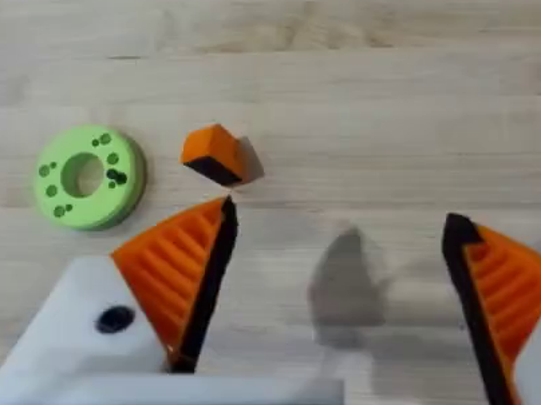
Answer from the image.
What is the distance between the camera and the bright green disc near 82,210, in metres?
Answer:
It's about 0.394 metres away.
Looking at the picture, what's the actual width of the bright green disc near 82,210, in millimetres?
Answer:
Something like 91 millimetres.
